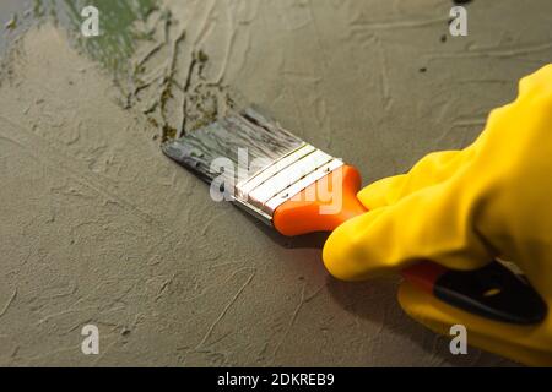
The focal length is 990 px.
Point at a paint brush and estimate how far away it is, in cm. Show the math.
Pixel: (328, 203)
Opposite edges: (188, 134), (541, 317)
Size in pixels = √((541 − 188)² + (317 − 134)²) = 398 px
Actual size ≈ 20.4 cm
Depth = focal length × actual size ÷ size in pixels = 990 × 20.4 ÷ 398 = 50.7 cm
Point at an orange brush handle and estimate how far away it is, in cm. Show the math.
Pixel: (336, 212)
Opposite edges: (297, 194), (440, 273)
Size in pixels = √((440 − 297)² + (273 − 194)²) = 163 px
Actual size ≈ 8.3 cm
Depth = focal length × actual size ÷ size in pixels = 990 × 8.3 ÷ 163 = 50.4 cm
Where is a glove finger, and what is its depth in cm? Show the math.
Pixel: (409, 235)
Opposite edges: (323, 254), (474, 219)
Size in pixels = √((474 − 323)² + (254 − 219)²) = 155 px
Actual size ≈ 6.9 cm
Depth = focal length × actual size ÷ size in pixels = 990 × 6.9 ÷ 155 = 44.1 cm
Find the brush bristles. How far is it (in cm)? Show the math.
Pixel: (233, 143)
Opposite edges: (166, 153), (299, 139)
Size in pixels = √((299 − 166)² + (153 − 139)²) = 134 px
Actual size ≈ 7.2 cm
Depth = focal length × actual size ÷ size in pixels = 990 × 7.2 ÷ 134 = 53.2 cm
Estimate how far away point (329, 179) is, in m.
0.508
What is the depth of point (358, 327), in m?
0.497
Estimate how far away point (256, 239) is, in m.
0.517
